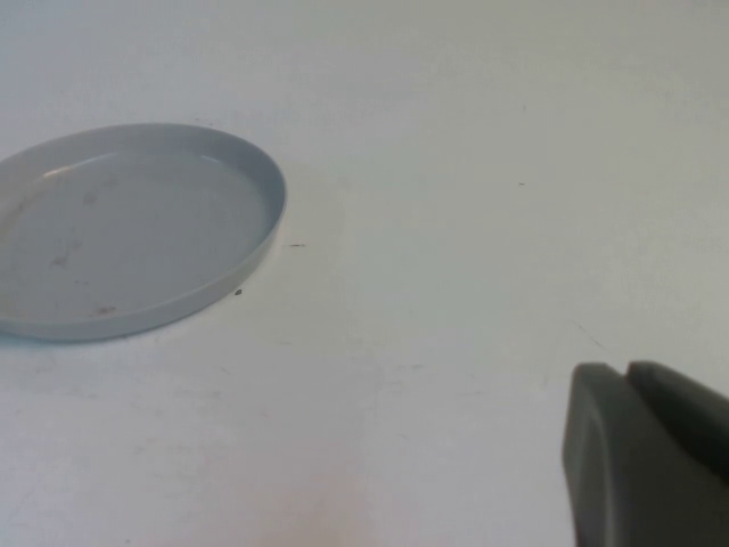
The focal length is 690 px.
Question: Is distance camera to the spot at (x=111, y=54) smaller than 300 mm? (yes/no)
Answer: No

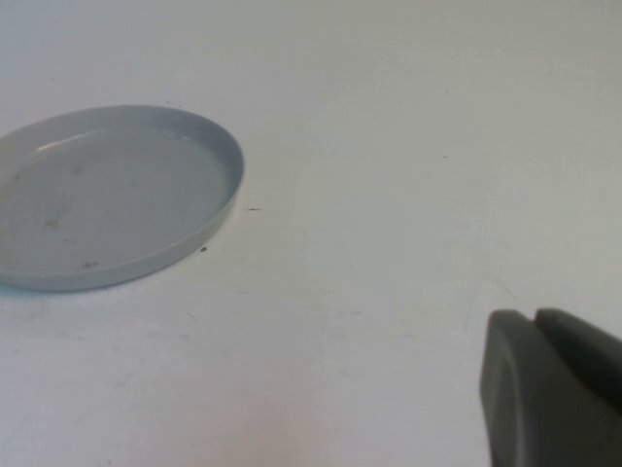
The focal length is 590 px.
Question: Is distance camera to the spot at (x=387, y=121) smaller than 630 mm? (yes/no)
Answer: Yes

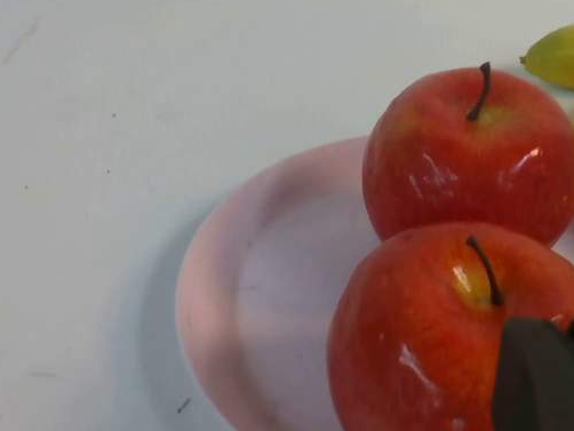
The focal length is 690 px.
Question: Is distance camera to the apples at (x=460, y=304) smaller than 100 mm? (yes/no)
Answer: No

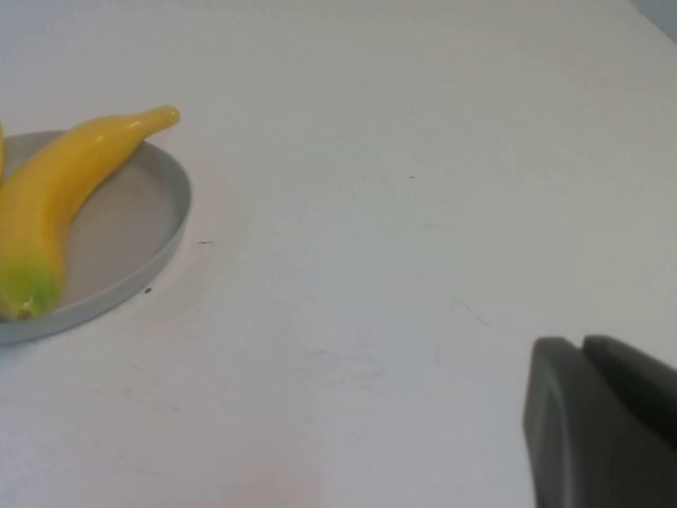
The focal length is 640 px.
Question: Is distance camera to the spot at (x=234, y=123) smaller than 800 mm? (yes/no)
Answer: Yes

